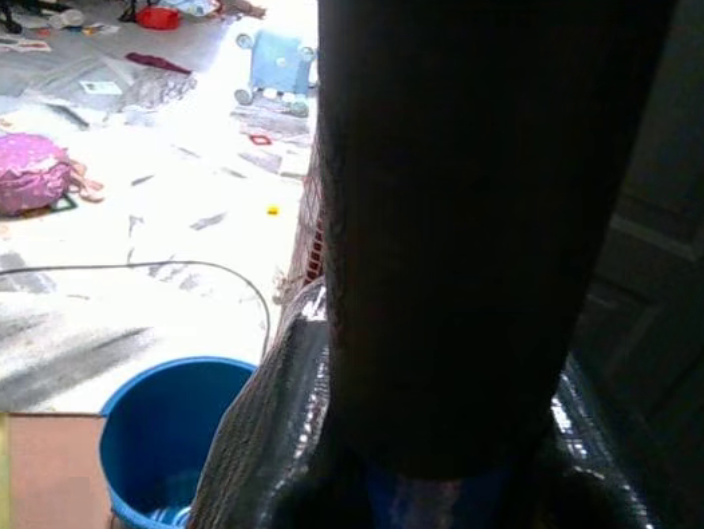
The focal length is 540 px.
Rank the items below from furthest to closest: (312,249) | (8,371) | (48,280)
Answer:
(48,280) → (8,371) → (312,249)

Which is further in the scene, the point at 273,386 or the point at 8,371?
the point at 8,371

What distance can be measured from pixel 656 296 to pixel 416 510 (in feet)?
2.311

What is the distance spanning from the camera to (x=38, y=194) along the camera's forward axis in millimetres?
1329

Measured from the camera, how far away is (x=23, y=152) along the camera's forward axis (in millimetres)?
1345

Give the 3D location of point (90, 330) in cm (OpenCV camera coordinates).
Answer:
(-52.4, 13.1, 110.7)

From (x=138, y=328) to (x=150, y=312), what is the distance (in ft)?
0.171

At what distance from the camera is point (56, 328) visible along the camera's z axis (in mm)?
1092

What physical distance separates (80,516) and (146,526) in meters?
0.270

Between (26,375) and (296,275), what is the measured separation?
0.519 metres

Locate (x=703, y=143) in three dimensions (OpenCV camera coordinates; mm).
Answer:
(378, -130, 570)

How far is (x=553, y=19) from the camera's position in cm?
4.8

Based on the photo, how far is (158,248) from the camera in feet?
4.455

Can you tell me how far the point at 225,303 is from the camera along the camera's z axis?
4.099 ft

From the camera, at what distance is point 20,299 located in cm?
113.3

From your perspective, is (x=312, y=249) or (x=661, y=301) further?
(x=312, y=249)

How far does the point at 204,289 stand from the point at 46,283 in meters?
0.325

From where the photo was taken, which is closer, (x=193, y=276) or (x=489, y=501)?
(x=489, y=501)

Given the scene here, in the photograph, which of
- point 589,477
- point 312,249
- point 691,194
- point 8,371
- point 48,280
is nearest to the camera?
point 589,477

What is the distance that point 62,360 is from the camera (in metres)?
1.035

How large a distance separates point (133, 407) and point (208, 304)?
0.503 meters

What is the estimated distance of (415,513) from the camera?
0.205ft

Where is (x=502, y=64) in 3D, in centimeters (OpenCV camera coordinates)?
(1.4, -1.8, 4.9)
